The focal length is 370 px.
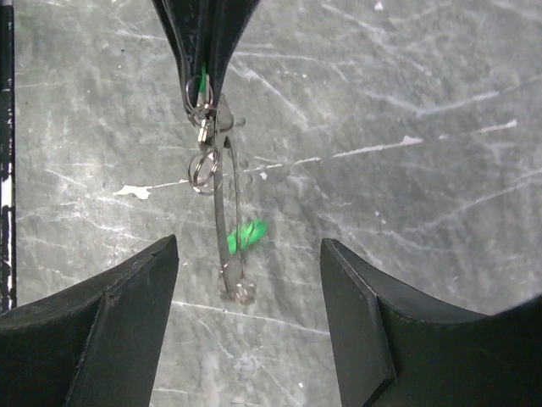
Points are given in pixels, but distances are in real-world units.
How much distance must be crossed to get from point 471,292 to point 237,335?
0.754 feet

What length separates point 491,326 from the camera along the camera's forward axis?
0.044 meters

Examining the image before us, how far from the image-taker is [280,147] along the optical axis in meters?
0.392

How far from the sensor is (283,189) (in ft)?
1.246

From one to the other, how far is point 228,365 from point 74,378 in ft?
0.949

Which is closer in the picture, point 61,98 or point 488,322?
point 488,322

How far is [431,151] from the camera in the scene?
397 mm

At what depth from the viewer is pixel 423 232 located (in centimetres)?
37.4

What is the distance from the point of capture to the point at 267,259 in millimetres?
360

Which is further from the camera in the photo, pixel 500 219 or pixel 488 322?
pixel 500 219

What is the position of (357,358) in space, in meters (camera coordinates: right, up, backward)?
(0.022, -0.039, -0.094)

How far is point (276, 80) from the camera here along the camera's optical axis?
412 millimetres

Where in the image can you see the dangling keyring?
[220, 220]

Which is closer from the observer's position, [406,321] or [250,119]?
[406,321]

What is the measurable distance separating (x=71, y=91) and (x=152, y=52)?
9.9cm

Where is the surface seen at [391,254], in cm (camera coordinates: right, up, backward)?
(11.9, -5.1, -36.6)

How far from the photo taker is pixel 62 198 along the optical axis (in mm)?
368

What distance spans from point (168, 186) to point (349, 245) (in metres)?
0.192
